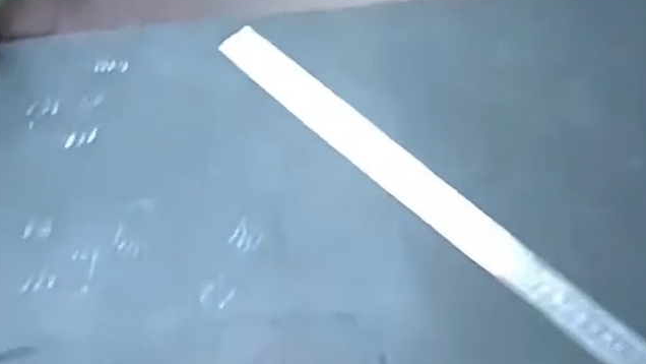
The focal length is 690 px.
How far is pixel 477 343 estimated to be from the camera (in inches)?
18.16

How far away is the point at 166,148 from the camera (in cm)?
56.2

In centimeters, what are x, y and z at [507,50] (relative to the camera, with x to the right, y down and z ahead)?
(16.9, -12.0, 61.0)

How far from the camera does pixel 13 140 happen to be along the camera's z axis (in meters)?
0.592

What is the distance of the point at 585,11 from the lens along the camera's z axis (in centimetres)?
60.4

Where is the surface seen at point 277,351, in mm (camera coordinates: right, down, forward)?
(-29, 113, 479)

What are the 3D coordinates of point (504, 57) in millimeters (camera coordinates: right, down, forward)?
(166, -113, 609)

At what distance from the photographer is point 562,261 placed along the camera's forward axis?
20.98 inches

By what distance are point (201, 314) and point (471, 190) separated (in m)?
0.236

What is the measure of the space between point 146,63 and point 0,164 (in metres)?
0.142

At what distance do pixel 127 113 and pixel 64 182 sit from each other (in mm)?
74

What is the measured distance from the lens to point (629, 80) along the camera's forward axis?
0.569 metres

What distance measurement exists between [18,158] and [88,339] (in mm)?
175

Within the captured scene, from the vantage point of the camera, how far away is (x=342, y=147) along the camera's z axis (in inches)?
21.47

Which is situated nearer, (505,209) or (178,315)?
(178,315)

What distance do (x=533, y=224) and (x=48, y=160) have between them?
1.302ft

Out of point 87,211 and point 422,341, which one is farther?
point 87,211

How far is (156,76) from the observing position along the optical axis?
604mm

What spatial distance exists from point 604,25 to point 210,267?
0.397 m

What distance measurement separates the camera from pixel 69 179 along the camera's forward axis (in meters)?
0.563
